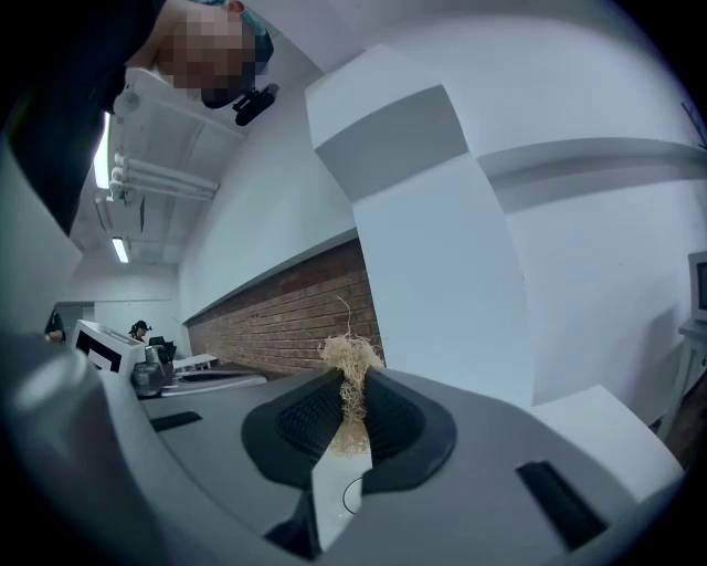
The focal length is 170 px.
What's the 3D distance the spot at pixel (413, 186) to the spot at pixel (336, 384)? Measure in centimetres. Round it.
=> roughly 52 cm
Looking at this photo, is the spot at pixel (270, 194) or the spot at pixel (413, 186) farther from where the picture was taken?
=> Probably the spot at pixel (270, 194).
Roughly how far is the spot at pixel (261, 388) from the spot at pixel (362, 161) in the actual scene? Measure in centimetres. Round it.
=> About 55 cm apart.
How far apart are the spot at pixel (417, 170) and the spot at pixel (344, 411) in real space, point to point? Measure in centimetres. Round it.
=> About 56 cm, straight-line.
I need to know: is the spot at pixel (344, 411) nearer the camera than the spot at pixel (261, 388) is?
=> no
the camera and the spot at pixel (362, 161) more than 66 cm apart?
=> no
